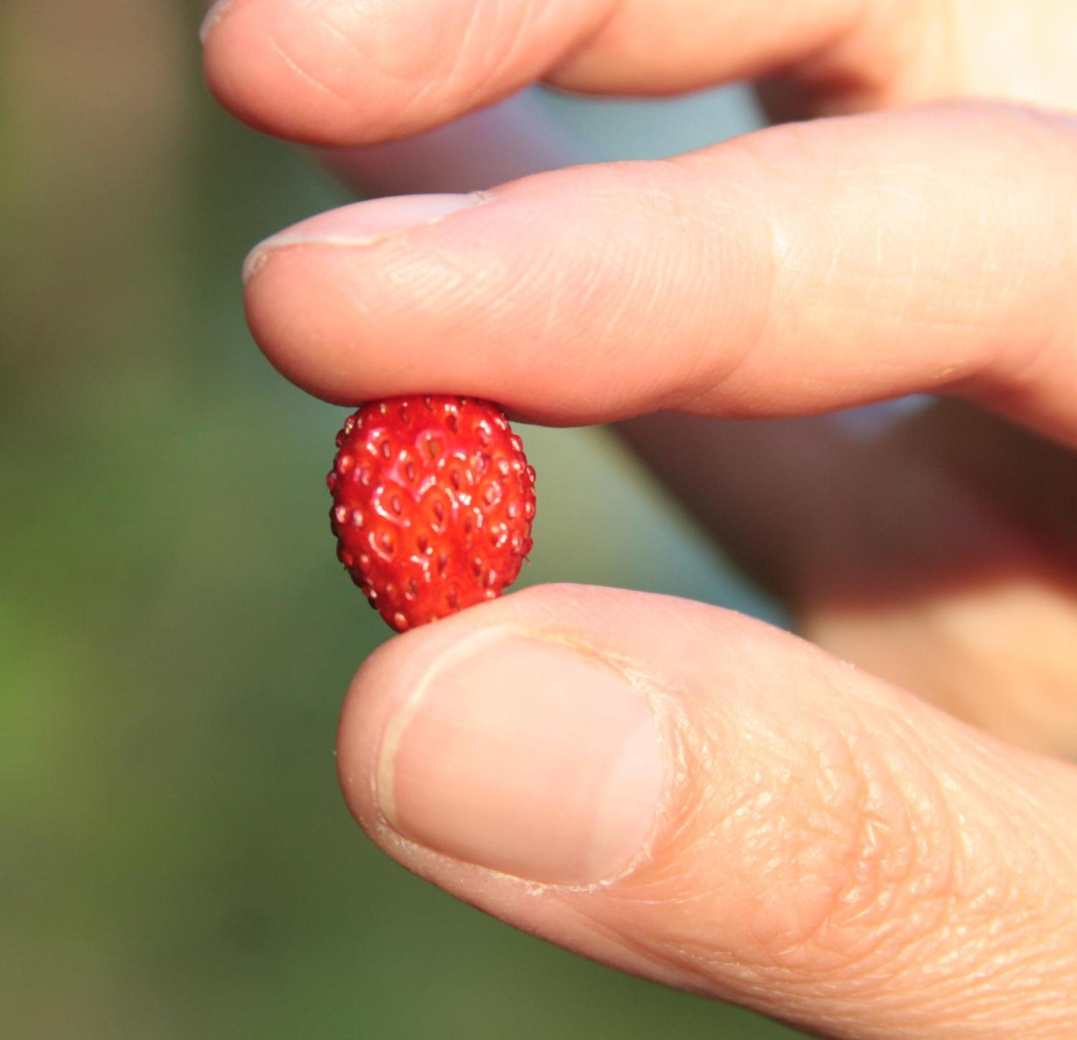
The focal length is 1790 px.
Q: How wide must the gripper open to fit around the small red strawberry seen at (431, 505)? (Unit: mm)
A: 11 mm.
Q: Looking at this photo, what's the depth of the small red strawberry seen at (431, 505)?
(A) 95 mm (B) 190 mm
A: A
